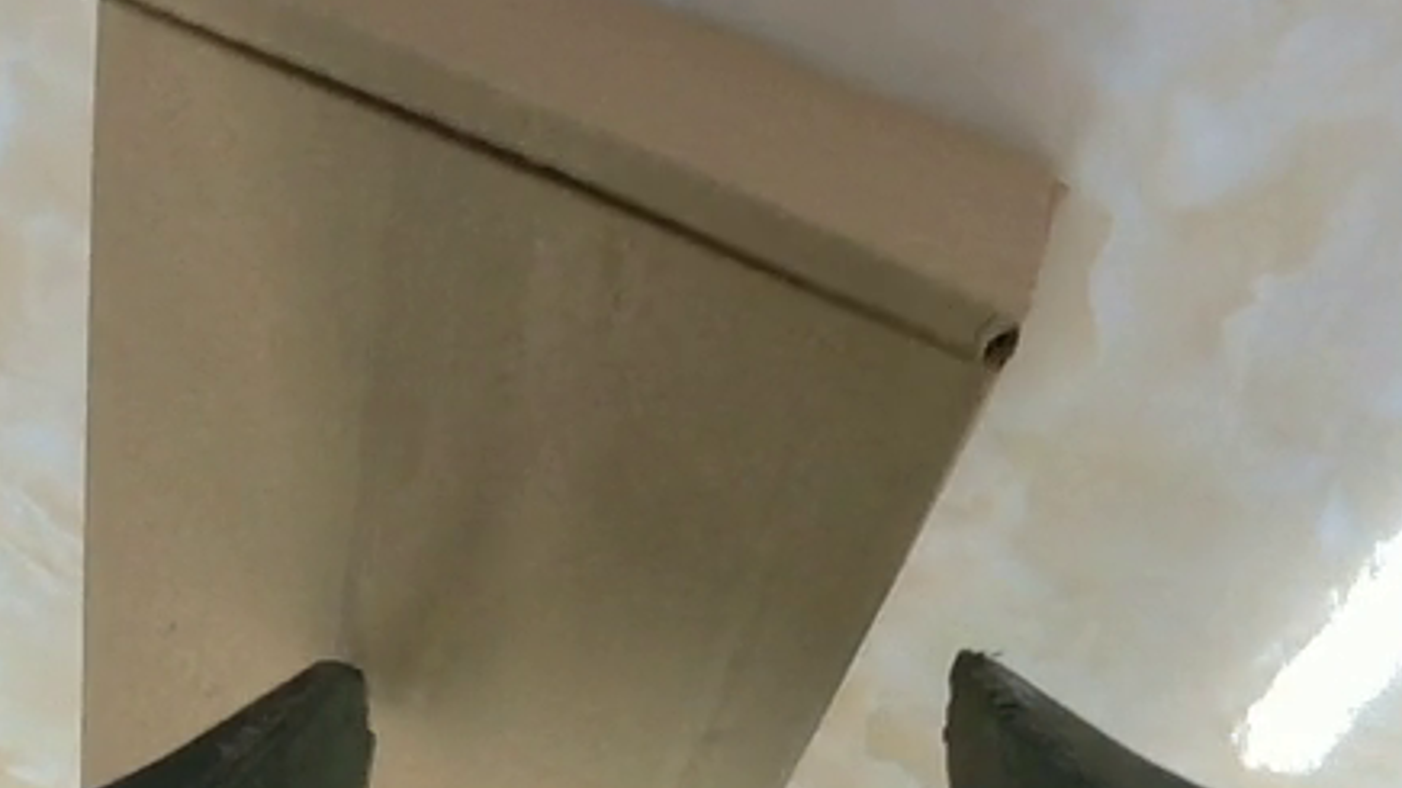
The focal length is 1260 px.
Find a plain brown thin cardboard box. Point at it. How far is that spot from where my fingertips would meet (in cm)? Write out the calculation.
Where the fingertips would meet: at (651, 691), depth ≈ 14.9 cm
Plain brown thin cardboard box: at (551, 336), depth ≈ 12.3 cm
Forward = object depth - fingertip depth = 12.3 - 14.9 = -2.6 cm
Right of the fingertips ≈ -1.0 cm
Down from the fingertips ≈ -3.8 cm
Distance = √(forward² + right² + down²) = √((-2.6)² + (-1.0)² + (-3.8)²) = 4.7 cm
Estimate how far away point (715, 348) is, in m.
0.119
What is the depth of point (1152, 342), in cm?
15.8
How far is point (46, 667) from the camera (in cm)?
26.0
